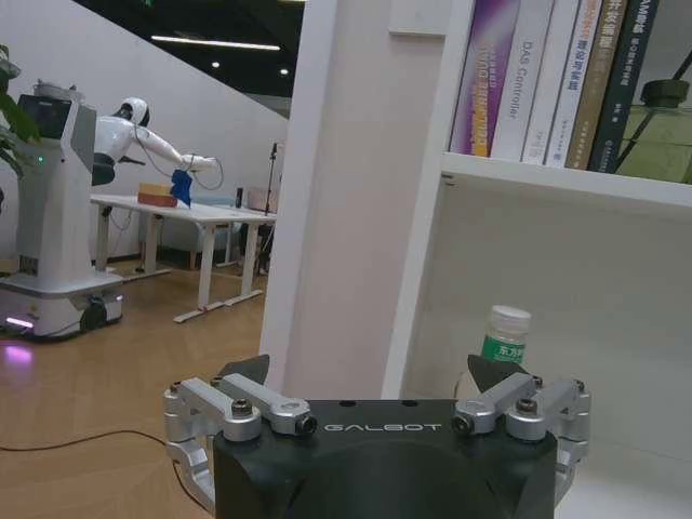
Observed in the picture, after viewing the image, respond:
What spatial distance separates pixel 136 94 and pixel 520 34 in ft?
14.689

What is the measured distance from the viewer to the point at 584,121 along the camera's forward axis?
0.409 metres

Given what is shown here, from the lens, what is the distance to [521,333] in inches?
16.47

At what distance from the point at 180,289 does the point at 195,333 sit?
1.048 m

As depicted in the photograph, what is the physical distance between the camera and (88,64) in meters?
3.570

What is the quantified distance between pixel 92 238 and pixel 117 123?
1274mm

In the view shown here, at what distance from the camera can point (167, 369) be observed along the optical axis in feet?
7.279

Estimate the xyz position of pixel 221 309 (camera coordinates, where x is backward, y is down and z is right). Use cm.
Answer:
(-333.3, 36.1, -98.8)

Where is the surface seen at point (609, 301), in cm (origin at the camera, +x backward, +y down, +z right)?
(-59.1, 5.3, 36.8)

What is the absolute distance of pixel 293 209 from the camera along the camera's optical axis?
689mm

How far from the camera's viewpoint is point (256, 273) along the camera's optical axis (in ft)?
15.035

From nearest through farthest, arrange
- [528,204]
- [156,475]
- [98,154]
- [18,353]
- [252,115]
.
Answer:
1. [528,204]
2. [156,475]
3. [18,353]
4. [98,154]
5. [252,115]

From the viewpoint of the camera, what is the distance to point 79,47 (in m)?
3.480

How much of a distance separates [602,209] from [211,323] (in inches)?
109.84

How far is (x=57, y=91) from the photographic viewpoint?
7.113ft

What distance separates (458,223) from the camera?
62.8 centimetres

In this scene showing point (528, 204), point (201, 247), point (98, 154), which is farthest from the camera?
point (201, 247)

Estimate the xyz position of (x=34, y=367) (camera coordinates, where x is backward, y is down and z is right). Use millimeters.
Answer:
(-2012, 495, -1494)

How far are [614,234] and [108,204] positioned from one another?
324.4cm

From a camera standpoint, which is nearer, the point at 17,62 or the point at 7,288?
the point at 7,288

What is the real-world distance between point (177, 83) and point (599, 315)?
16.208 ft

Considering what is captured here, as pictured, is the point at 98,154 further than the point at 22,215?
Yes
